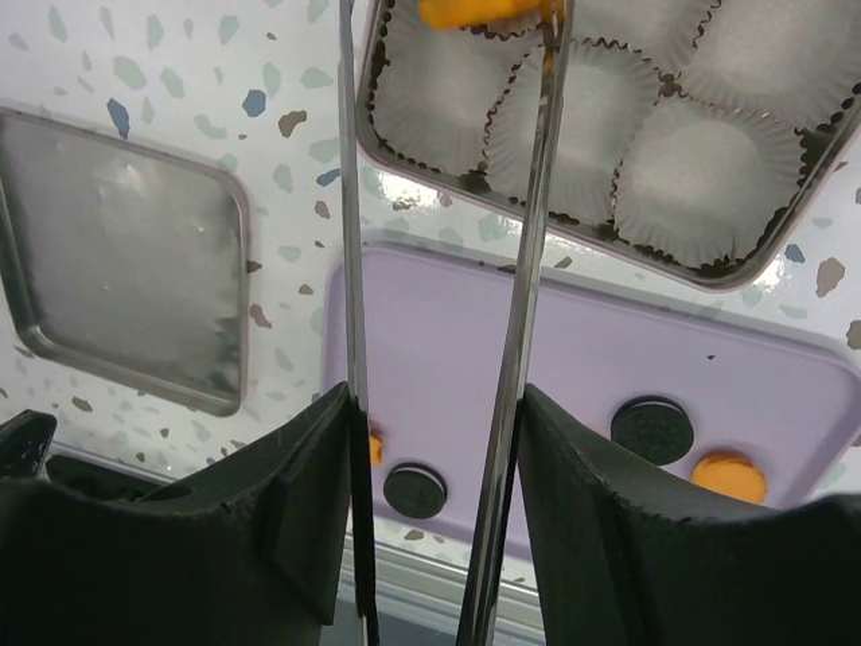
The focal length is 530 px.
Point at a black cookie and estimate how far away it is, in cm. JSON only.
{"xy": [653, 427], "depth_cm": 31.0}
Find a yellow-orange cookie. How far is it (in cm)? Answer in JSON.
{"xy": [728, 474], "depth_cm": 30.9}
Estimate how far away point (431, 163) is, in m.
0.25
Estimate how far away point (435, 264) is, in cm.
30.3
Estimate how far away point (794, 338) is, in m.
0.28
